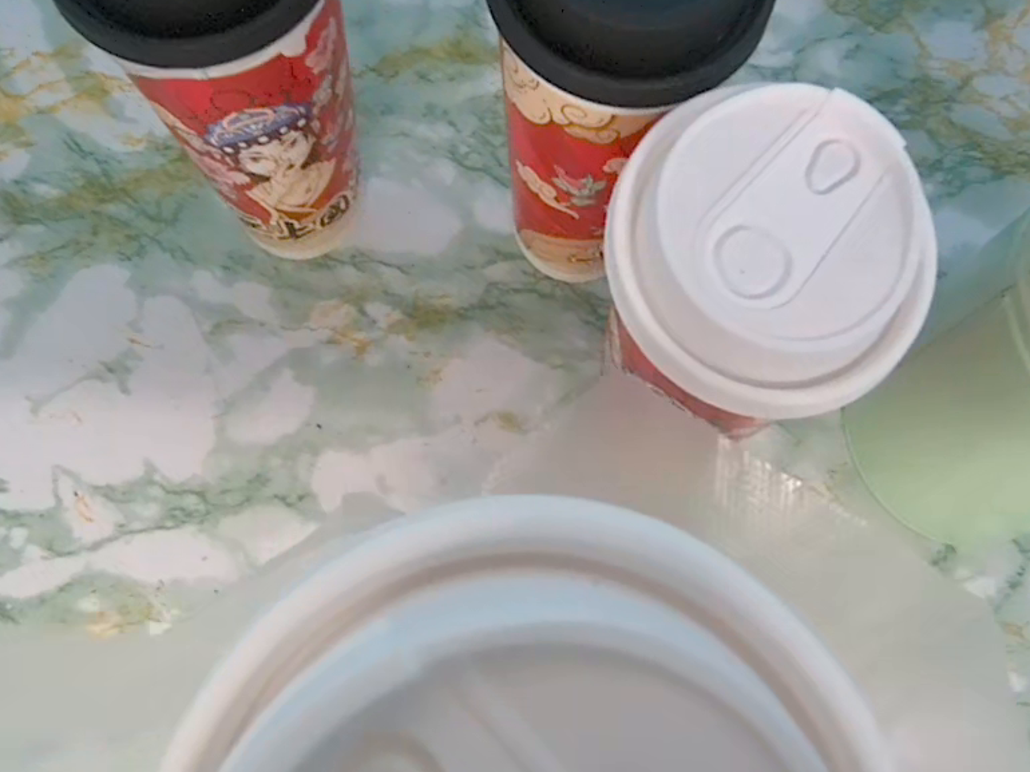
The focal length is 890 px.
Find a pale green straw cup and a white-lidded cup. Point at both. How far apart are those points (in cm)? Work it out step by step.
Pale green straw cup: at (998, 443), depth ≈ 30.5 cm
White-lidded cup: at (775, 248), depth ≈ 23.9 cm
Gap across the image ≈ 10.9 cm
Depth gap = 30.5 − 23.9 = 6.6 cm
Distance = √(gap across the image² + depth gap²) = √(10.9² + 6.6²) = 12.7 cm
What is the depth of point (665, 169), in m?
0.24
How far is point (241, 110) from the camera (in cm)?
29.0
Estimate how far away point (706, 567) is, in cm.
10.2
